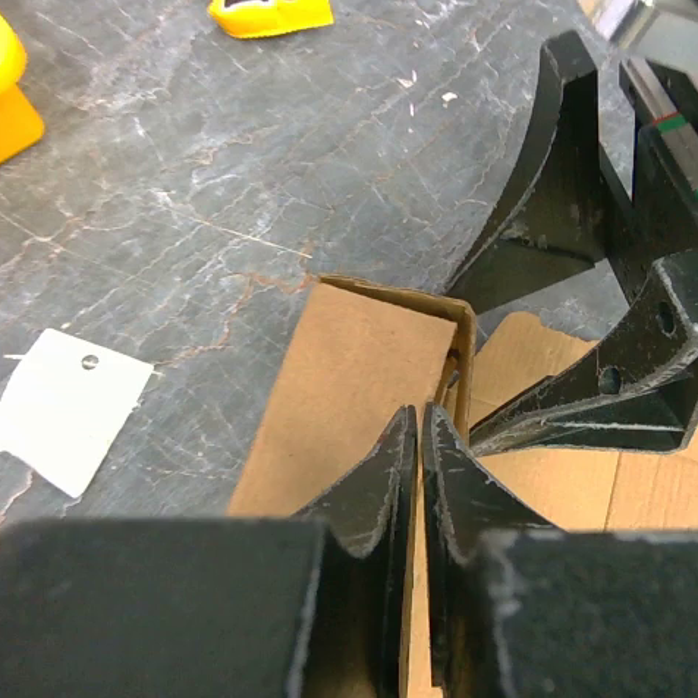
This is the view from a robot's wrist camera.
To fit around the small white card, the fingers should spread 52 mm.
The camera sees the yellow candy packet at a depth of 300 mm.
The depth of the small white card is 253 mm.
